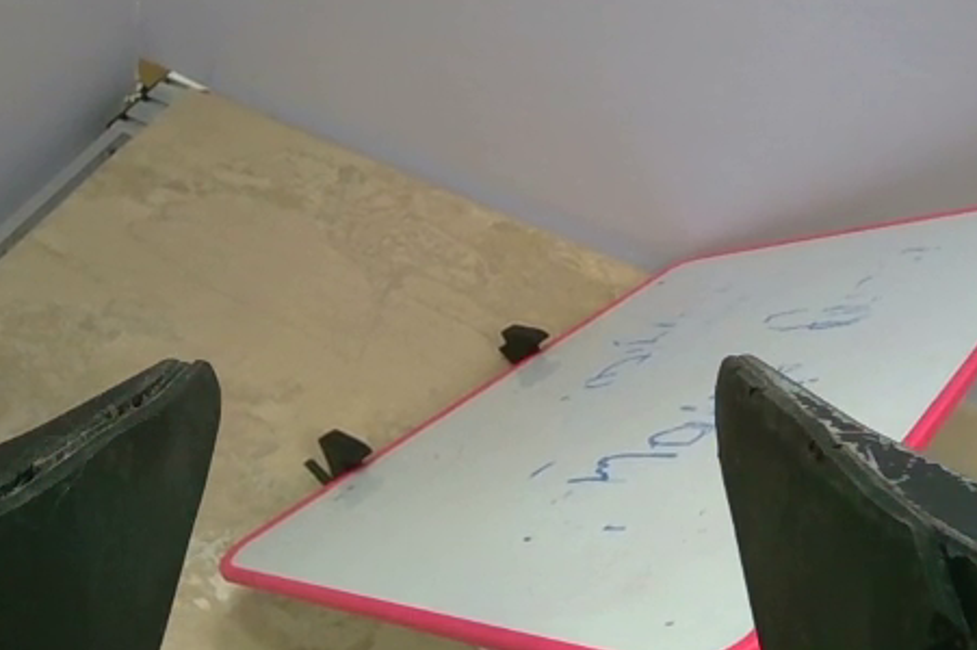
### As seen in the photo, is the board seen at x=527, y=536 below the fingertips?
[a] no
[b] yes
b

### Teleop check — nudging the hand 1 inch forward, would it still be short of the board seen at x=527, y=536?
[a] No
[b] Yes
b

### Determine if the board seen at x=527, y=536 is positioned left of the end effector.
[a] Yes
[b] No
b

